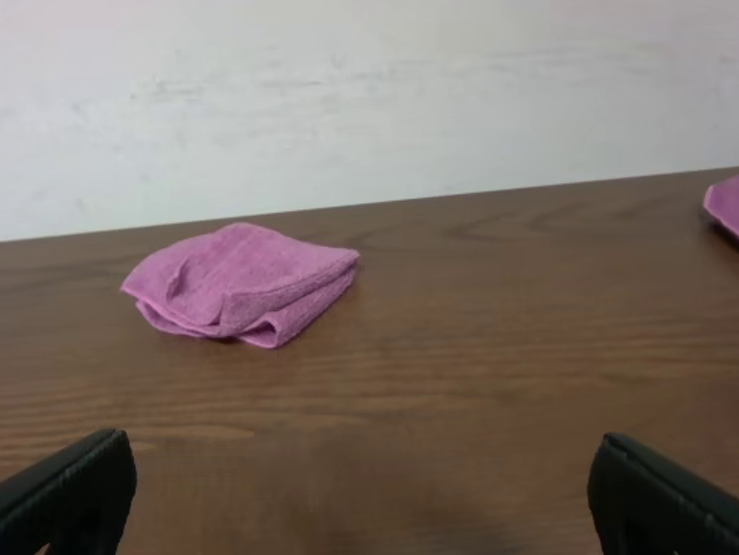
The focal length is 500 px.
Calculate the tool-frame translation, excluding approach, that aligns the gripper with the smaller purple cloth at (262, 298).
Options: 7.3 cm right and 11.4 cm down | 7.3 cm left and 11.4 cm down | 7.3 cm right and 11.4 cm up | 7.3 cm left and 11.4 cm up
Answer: 7.3 cm left and 11.4 cm down
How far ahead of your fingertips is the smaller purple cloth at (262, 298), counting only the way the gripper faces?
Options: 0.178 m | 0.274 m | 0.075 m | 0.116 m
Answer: 0.274 m
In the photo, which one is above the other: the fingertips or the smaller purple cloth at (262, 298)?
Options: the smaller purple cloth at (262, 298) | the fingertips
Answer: the smaller purple cloth at (262, 298)
